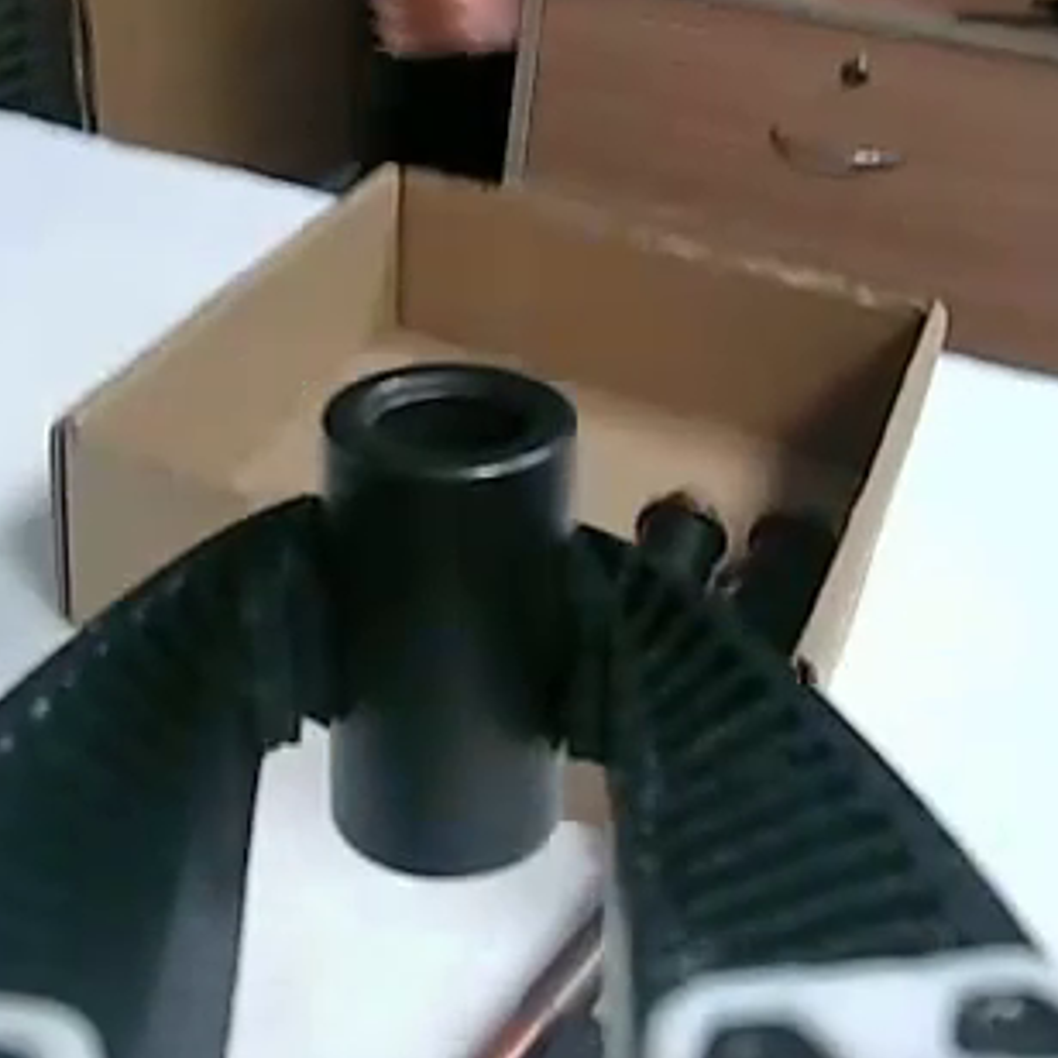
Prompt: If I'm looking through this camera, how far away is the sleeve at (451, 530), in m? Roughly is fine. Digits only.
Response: 0.12

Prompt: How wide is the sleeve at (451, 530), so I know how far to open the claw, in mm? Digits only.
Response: 17

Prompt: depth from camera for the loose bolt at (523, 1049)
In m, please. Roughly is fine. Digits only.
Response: 0.24

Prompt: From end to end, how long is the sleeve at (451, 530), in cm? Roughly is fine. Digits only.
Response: 4

